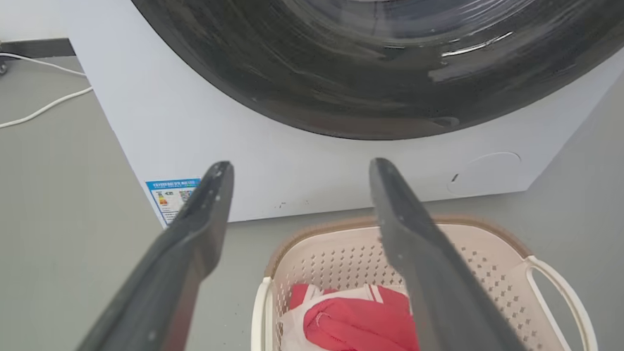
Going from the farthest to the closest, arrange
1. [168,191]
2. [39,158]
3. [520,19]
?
[39,158], [168,191], [520,19]

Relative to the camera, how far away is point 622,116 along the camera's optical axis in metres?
0.728

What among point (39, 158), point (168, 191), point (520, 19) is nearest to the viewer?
point (520, 19)

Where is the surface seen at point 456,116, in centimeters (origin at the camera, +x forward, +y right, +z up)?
(36.9, 15.6, 6.4)

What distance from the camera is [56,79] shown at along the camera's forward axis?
888 millimetres

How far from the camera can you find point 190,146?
43.0 centimetres

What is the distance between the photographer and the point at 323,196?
0.551 metres

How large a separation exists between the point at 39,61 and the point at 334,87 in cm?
102.6

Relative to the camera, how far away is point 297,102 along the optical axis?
0.347 metres

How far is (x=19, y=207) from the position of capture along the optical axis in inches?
24.58

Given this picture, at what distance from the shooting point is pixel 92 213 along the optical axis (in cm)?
61.6

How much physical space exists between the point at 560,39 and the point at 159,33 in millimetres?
362

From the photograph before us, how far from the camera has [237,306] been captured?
0.505 meters

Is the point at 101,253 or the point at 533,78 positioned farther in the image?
the point at 101,253

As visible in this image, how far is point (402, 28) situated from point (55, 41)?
3.339 feet

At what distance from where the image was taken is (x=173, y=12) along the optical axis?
258 mm

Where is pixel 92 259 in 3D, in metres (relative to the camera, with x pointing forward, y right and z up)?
(0.556, -0.350, -0.134)

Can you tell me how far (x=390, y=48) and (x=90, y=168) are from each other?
2.083 ft

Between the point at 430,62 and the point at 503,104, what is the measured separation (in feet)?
0.309

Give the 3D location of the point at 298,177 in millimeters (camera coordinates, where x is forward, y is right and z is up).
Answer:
(506, -19, -2)

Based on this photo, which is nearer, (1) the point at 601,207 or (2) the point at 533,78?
(2) the point at 533,78

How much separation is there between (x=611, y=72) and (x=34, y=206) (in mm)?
926
